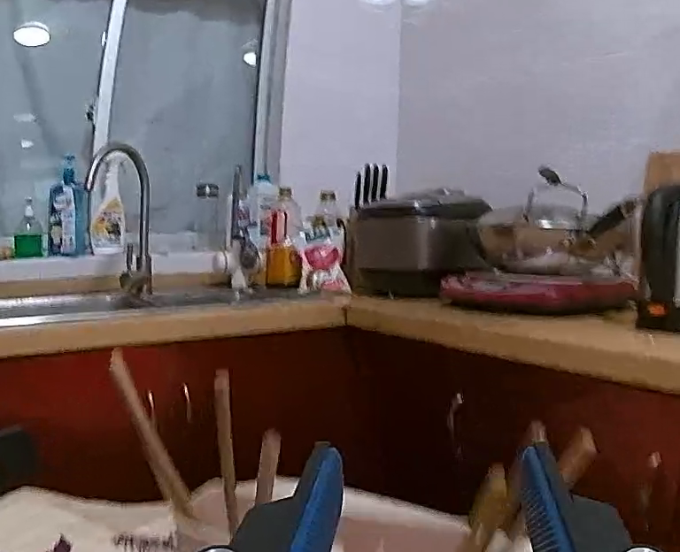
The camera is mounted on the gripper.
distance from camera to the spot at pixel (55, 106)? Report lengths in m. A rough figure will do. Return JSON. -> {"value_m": 1.46}
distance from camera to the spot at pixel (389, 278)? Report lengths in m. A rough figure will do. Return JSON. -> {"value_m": 1.20}
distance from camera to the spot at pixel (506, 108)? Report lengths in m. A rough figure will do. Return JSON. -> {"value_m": 1.46}
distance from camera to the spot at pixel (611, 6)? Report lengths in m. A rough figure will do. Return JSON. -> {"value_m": 1.15}
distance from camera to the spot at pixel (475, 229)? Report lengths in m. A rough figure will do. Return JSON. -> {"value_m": 1.06}
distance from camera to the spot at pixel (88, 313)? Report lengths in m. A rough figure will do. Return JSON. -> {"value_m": 0.93}
